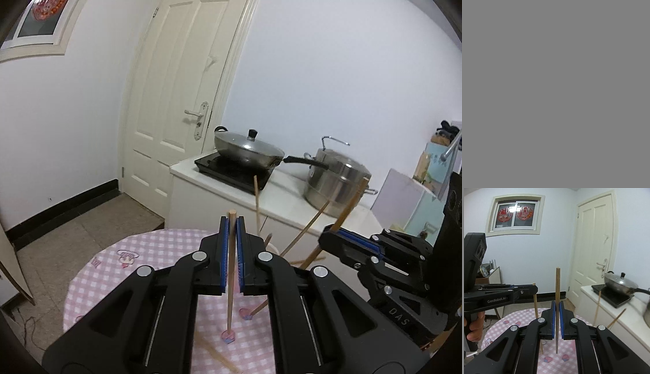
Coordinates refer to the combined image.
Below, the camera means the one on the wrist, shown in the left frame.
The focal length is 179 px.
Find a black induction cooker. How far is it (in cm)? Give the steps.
Pixel: (231, 169)
Opposite edges: (195, 159), (266, 184)
Size in pixels = √((266 - 195)² + (184 - 159)²) = 75 px
Physical size ≈ 28.6 cm
Distance = focal length × physical size / size in pixels = 179 × 28.6 / 75 = 68.3 cm
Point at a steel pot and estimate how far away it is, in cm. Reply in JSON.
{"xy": [338, 184], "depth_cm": 59.4}
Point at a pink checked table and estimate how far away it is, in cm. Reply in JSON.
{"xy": [150, 253], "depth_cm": 36.1}
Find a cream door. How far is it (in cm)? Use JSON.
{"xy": [179, 100], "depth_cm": 110.5}
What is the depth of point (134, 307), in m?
0.04
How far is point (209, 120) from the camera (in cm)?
106.3
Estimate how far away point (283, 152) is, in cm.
78.2
